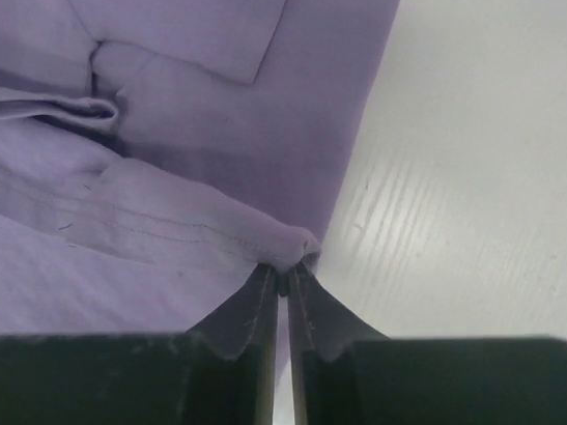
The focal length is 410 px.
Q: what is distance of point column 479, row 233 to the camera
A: 24.1 centimeters.
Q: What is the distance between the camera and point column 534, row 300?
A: 24.5 centimeters.
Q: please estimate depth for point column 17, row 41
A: 21.9 centimeters.
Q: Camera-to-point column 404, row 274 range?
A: 24.6 centimeters.
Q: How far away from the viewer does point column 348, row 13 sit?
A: 21.7 centimeters.
